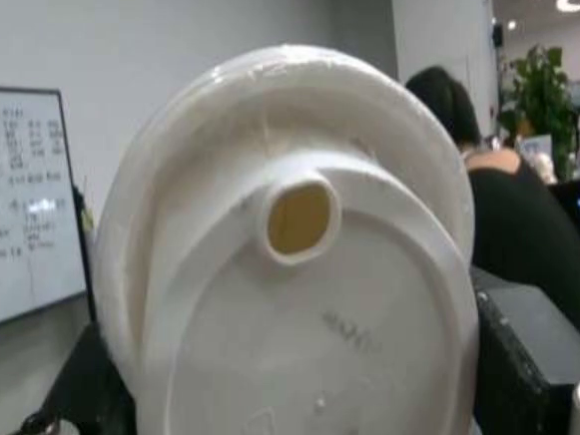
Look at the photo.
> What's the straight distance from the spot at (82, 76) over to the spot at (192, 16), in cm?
The distance is about 124.3 centimeters.
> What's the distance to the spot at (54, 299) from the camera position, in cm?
The spot at (54, 299) sits about 269.1 centimeters away.
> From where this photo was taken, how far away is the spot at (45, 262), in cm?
Somewhere near 265.1 centimeters.
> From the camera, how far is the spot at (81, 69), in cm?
Close to 304.5 centimeters.
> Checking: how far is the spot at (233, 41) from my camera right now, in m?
Looks like 4.492 meters.
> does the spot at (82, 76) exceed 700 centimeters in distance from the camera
No
